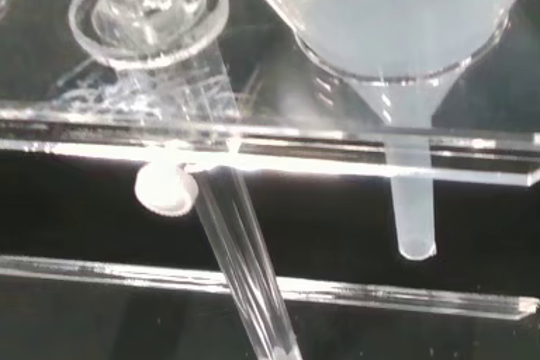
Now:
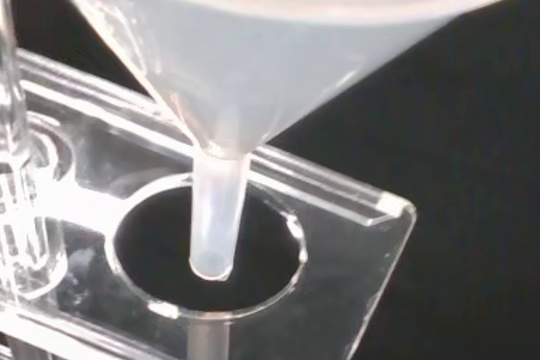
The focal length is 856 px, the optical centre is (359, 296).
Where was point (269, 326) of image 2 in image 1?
[497, 72]
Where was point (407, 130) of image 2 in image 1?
out of view
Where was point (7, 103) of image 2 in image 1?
out of view
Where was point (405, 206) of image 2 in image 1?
out of view
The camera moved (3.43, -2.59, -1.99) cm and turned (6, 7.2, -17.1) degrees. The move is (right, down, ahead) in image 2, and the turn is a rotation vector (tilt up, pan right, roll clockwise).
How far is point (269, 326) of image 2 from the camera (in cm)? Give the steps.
In image 1: (497, 72)
Lens distortion: small
Corrected for the turn = (497, 72) rotated by (-6, -7.2, 17.1) degrees = (433, 200)
Disparity in x = 433 − 269 = 164 px
Pixels from centre = 433 − 359 = 74 px
Depth = (focal length × move right − pixels from centre × move ahead) / disparity = (856 × 3.43 − 74 × (-1.99)) / 164 = (2936.08 − (-147.26)) / 164 = 3083.34 / 164 = 18.8 cm
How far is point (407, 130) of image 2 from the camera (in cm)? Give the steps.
In image 1: out of view, so can't triangulate
Depth by eye ≈ 53.3 cm
